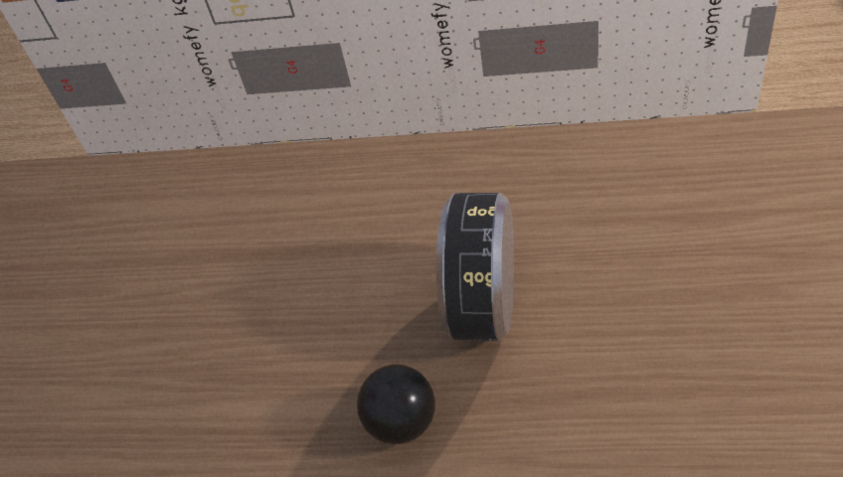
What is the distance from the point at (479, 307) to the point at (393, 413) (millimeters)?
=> Approximately 72 mm
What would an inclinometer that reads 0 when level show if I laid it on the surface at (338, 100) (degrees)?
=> Approximately 90°
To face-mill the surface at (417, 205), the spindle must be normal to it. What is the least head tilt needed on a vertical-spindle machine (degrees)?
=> Approximately 0°
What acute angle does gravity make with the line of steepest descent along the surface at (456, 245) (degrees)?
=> Approximately 66°
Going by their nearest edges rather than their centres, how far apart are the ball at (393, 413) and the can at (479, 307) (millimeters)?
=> Approximately 27 mm
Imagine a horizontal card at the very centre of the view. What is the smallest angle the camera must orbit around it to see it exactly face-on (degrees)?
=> Approximately 43°
